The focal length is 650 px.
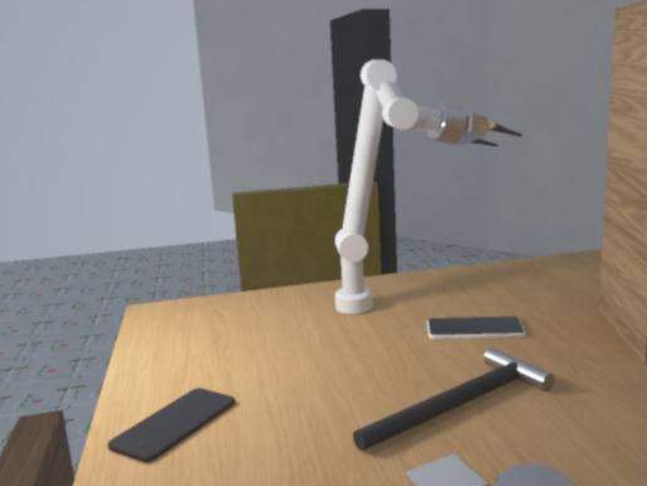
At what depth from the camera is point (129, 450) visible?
81.4 centimetres

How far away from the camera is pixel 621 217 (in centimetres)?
101.3

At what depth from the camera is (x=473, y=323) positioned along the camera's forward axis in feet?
3.614

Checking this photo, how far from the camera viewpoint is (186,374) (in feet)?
3.339

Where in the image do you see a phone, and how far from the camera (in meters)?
[474, 328], 1.081 meters

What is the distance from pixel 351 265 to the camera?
118.6 cm

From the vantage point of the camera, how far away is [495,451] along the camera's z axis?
75.7 centimetres

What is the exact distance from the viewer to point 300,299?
1296mm

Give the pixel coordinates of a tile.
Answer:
[445, 480]

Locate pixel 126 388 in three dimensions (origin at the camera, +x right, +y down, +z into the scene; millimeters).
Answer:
(-284, 211, 989)

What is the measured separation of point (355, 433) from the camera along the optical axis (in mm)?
784
